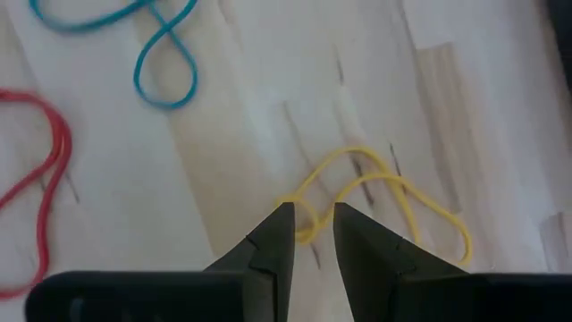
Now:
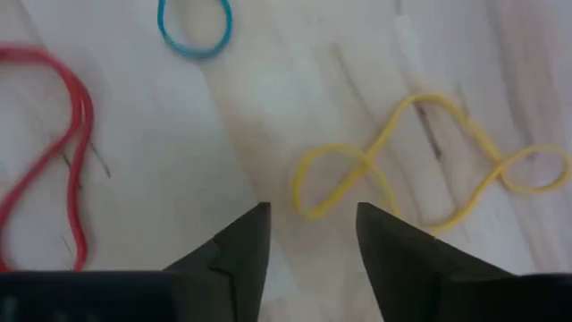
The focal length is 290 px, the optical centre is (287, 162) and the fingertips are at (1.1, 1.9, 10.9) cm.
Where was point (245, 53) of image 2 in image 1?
[206, 106]
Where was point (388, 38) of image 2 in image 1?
[330, 100]
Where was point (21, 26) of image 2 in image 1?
[21, 75]
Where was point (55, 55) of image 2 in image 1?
[46, 98]
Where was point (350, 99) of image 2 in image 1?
[294, 149]
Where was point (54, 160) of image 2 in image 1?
[32, 184]
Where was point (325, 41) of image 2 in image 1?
[276, 99]
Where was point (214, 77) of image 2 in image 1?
[179, 125]
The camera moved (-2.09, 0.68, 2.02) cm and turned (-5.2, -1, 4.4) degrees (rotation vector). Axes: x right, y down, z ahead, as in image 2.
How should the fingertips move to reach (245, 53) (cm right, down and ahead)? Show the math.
Same point in image 1: (206, 106)
Lens distortion: small
With the camera's turn undone = (206, 106) rotated by (5.2, 1, -4.4) degrees = (205, 85)
Shift in x = 205 − 245 = -40 px
Pixels from centre = 205 − 287 = -82 px
Depth = (focal length × move right − pixels from centre × move ahead) / shift = (290 × (-2.09) − (-82) × 2.02) / (-40) = (-606.1 − (-165.64)) / (-40) = -440.46 / (-40) = 11.0 cm
Right of the camera = (x − centre x) × depth / focal length = (245 − 287) × 11.0 / 290 = -1.6 cm
Down from the camera = (y − centre y) × depth / focal length = (53 − 162) × 11.0 / 290 = -4.1 cm
Offset = (right, down, depth) − fingertips = (-1.6, -4.1, 11.0) − (1.1, 1.9, 10.9) = (-2.7, -6.0, 0.1) cm
Between the fingers? no
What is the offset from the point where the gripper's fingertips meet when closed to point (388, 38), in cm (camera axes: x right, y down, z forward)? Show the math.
Same point in image 1: (330, 100)
Lens distortion: small
With the camera's turn undone = (330, 100) rotated by (5.2, 1, -4.4) degrees = (330, 68)
Shift in x = 330 − 388 = -58 px
Pixels from centre = 330 − 287 = 43 px
Depth = (focal length × move right − pixels from centre × move ahead) / shift = (290 × (-2.09) − 43 × 2.02) / (-58) = (-606.1 − 86.86) / (-58) = -692.96 / (-58) = 11.9 cm
Right of the camera = (x − centre x) × depth / focal length = (388 − 287) × 11.9 / 290 = 4.1 cm
Down from the camera = (y − centre y) × depth / focal length = (38 − 162) × 11.9 / 290 = -5.1 cm
Offset = (right, down, depth) − fingertips = (4.1, -5.1, 11.9) − (1.1, 1.9, 10.9) = (3.0, -7.0, 1.0) cm
Between the fingers? no
